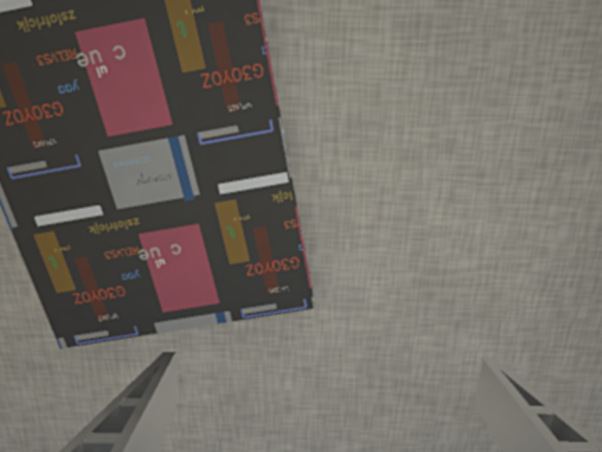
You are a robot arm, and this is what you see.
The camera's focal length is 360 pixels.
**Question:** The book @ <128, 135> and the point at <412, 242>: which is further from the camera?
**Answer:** The point at <412, 242>.

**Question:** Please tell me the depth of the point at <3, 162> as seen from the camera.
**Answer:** ~7.9 inches.

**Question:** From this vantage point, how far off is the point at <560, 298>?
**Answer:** ~9.5 inches.

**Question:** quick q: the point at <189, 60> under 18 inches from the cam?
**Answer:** Yes.

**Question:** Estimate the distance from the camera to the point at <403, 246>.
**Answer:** ~9.1 inches.

